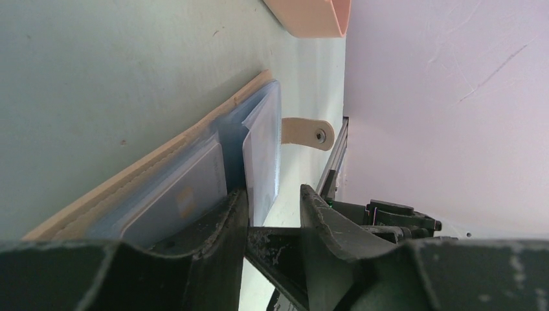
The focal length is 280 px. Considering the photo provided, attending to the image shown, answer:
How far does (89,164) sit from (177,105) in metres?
0.04

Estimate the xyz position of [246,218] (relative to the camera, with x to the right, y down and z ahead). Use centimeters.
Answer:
(-1.4, 2.9, 13.2)

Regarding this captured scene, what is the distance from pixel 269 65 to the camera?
0.627ft

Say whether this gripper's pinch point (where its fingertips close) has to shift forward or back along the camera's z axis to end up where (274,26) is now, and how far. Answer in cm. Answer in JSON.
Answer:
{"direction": "forward", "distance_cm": 4.3}

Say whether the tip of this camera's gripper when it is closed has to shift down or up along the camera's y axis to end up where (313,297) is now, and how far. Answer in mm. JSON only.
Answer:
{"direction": "down", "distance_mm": 28}

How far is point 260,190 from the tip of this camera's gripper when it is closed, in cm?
1.0

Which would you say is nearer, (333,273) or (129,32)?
(333,273)

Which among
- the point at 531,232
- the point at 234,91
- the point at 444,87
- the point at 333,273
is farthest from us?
the point at 531,232

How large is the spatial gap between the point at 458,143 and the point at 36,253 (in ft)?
2.35

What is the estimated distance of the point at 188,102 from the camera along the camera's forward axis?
0.12 metres

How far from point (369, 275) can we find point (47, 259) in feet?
0.15

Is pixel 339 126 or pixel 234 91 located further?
pixel 339 126

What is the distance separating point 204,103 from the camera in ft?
0.41

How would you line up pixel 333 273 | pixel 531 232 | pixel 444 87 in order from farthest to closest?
pixel 531 232
pixel 444 87
pixel 333 273

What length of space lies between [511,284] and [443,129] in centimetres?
67.1

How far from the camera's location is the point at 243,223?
0.398 ft

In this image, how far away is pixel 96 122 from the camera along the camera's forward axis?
78 millimetres

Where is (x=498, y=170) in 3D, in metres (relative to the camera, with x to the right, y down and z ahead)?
(0.486, 0.030, 0.600)

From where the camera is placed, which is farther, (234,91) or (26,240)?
(234,91)

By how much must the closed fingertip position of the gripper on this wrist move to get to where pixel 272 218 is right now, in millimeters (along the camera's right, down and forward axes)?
(-1, 34, 84)

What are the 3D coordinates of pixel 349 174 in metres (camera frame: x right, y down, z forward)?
(0.196, 0.048, 0.737)

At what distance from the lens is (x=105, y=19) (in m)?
0.08

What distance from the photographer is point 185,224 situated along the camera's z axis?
101mm

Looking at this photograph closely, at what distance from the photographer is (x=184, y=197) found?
0.10m

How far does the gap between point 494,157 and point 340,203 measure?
0.41 m

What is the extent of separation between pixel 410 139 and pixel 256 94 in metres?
0.58

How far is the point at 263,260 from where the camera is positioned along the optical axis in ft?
0.46
